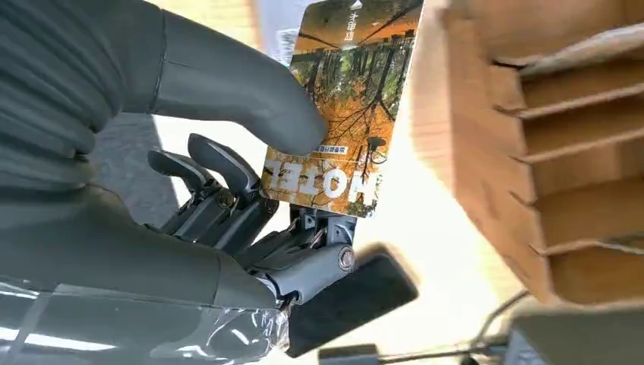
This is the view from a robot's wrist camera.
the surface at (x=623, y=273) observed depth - 18 cm
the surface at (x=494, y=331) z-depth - 37 cm
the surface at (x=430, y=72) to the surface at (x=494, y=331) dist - 30 cm
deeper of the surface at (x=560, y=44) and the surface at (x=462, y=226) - the surface at (x=462, y=226)
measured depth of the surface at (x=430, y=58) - 24 cm
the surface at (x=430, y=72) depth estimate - 25 cm
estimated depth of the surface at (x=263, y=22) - 25 cm
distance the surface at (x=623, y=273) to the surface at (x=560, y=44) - 15 cm
